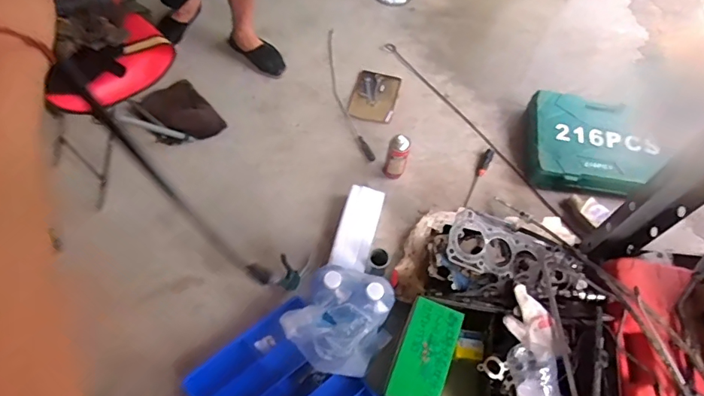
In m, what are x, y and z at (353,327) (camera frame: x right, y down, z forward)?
(0.002, 0.282, 1.048)

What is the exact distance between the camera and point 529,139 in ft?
4.98

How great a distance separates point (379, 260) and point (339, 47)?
88.5cm

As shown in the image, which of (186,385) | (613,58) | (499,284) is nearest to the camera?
(186,385)

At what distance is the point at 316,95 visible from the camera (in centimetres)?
162.8

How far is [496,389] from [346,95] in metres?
1.03

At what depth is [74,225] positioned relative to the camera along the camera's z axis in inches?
52.52

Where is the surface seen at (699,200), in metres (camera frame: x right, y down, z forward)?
(0.795, 0.006, 1.097)

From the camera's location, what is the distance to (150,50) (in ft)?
3.62

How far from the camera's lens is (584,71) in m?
1.73

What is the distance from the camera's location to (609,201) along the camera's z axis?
1445 millimetres

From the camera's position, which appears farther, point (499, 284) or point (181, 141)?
point (181, 141)

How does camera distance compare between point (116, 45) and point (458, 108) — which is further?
point (458, 108)

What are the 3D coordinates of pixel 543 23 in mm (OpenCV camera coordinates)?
(714, -650, 1786)

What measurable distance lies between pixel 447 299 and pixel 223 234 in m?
0.65

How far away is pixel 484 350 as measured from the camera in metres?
1.15

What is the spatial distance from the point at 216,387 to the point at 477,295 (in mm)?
664

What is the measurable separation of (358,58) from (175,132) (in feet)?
2.27

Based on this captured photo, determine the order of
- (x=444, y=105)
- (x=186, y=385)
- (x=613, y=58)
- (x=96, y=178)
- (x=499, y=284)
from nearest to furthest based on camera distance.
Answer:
(x=186, y=385), (x=499, y=284), (x=96, y=178), (x=444, y=105), (x=613, y=58)

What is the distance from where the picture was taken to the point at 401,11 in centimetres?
182.4

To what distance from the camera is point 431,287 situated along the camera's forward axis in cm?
128.5

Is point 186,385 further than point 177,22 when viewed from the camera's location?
No

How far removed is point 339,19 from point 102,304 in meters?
1.25
